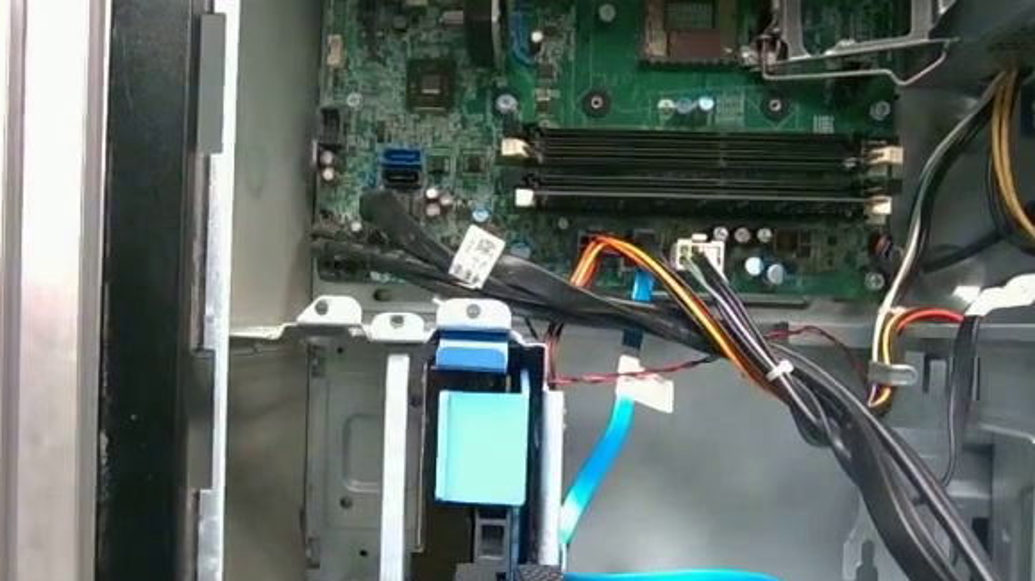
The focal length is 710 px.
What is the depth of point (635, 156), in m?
0.296
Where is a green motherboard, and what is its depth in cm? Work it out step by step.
Position in the image: (631, 6)
Opposite edges: (322, 71), (894, 97)
Apparent size = sqrt((894 - 322)**2 + (97 - 71)**2) = 573 px
Physical size ~ 24.3 cm
Distance from the camera = focal length * physical size / apparent size = 710 * 24.3 / 573 = 30.1 cm
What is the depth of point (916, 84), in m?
0.301
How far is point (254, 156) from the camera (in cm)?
24.2
